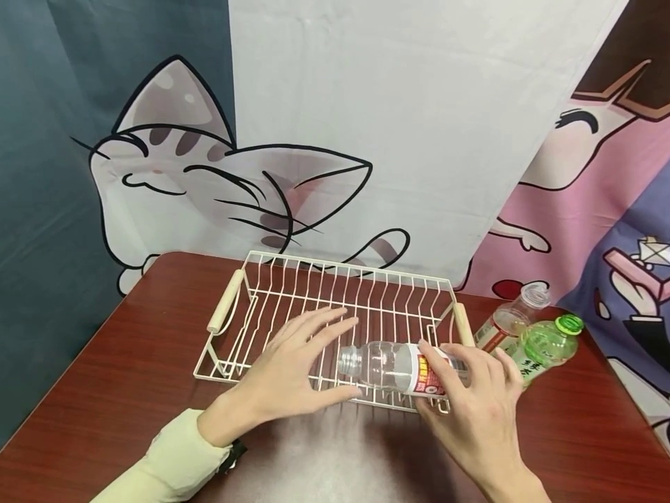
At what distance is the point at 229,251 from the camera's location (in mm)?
765

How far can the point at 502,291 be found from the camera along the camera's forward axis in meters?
0.79

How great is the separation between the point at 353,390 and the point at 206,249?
1.802ft

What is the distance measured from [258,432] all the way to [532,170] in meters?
0.66

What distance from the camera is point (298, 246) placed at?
0.74 metres

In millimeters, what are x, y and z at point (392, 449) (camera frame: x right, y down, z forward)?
(86, 334, 503)

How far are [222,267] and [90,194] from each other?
1.073 ft

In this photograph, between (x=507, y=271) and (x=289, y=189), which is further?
(x=507, y=271)

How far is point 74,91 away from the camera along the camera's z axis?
46.9 cm

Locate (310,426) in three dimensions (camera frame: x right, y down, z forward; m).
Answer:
(-0.040, 0.305, 0.510)

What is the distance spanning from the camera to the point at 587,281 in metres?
0.73

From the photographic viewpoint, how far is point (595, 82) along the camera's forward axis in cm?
58.4

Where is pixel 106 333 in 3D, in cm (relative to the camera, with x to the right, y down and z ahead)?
(-42.3, 16.8, 57.3)

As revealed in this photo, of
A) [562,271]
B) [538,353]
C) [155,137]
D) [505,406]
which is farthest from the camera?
[562,271]

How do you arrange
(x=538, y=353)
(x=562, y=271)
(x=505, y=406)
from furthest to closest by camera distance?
1. (x=562, y=271)
2. (x=538, y=353)
3. (x=505, y=406)

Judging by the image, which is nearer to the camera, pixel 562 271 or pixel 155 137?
pixel 155 137

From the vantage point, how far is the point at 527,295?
0.56 m

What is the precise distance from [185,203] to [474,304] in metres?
0.71

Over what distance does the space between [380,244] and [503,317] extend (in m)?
0.28

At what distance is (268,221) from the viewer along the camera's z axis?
0.69m

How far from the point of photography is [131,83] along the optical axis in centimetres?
50.4

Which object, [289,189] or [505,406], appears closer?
[505,406]

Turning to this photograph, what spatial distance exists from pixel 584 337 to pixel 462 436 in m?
0.56
